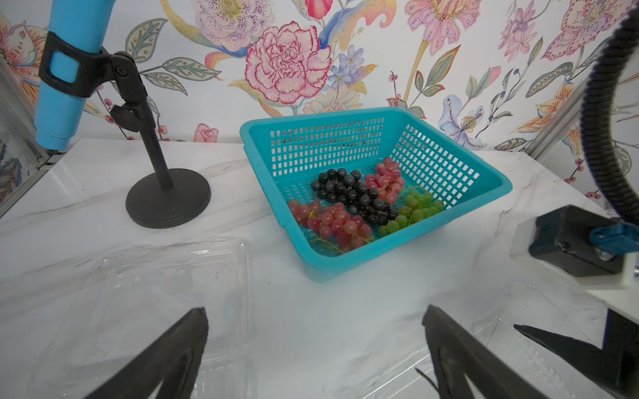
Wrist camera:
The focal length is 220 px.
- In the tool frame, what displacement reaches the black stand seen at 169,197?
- Left by 21.4 centimeters, down by 6.3 centimeters, forward by 22.8 centimeters
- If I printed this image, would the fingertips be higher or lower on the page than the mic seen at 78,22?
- Lower
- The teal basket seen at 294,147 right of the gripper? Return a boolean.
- False
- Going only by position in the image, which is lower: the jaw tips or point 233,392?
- Point 233,392
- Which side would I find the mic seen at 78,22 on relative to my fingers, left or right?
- Left
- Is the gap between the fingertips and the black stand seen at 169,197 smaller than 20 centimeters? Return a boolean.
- False
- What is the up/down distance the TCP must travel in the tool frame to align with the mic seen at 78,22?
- Up by 12.5 centimeters
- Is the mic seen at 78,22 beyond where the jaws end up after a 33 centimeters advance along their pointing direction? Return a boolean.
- False
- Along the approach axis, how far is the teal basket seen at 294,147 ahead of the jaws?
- 31.8 centimeters
